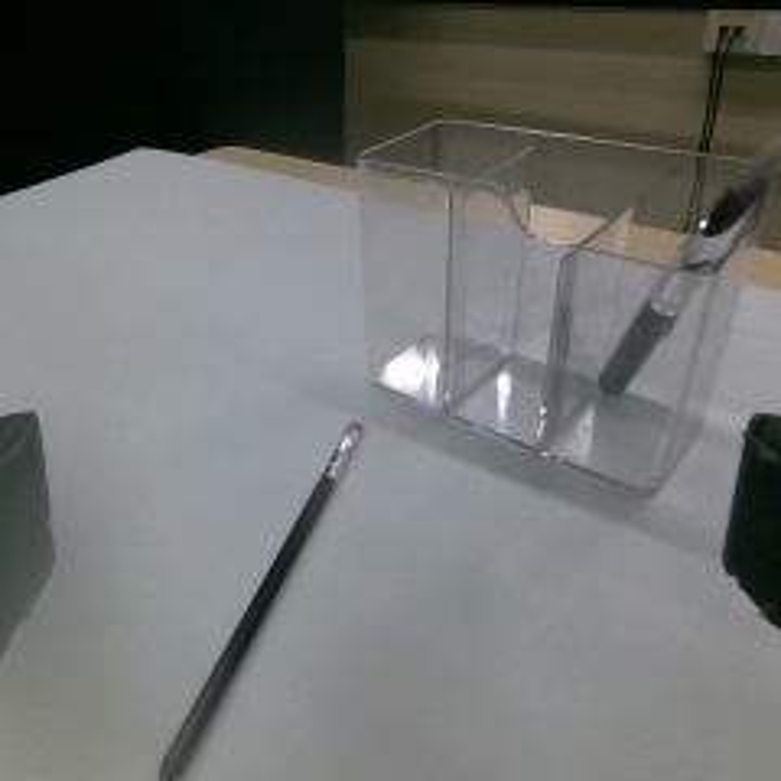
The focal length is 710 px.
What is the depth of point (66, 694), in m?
0.198
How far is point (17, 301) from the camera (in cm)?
40.4
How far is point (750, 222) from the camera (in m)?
0.201
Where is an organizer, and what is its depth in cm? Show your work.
Location: (486, 291)
Edge pixels: (519, 443), (565, 137)
Apparent size = √((565 - 519)² + (443 - 137)²) = 309 px
Real size ≈ 11.5 cm
Distance = focal length · real size / apparent size = 710 · 11.5 / 309 = 26.4 cm
